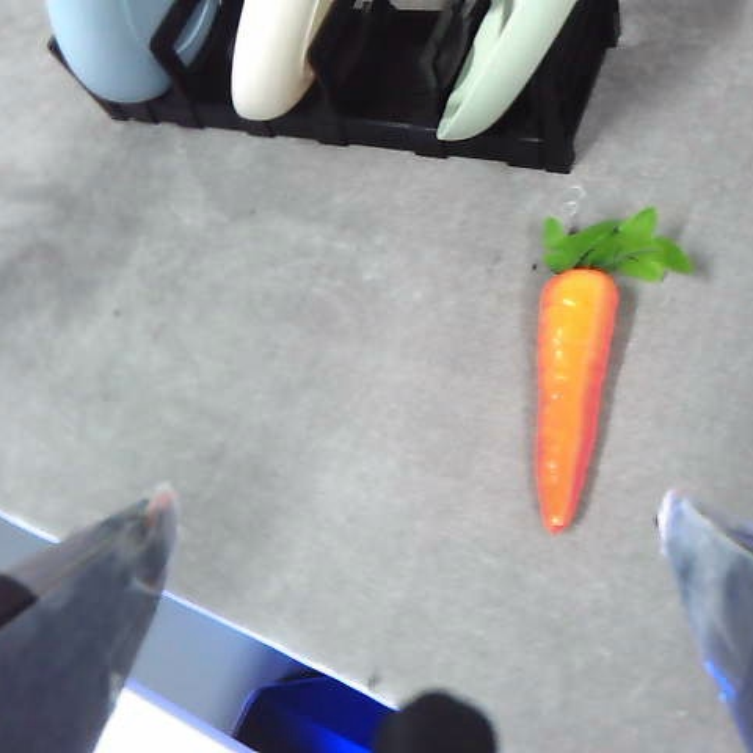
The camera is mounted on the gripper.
The distance from the fingertips to the carrot at [581, 294] is 26.2 centimetres.
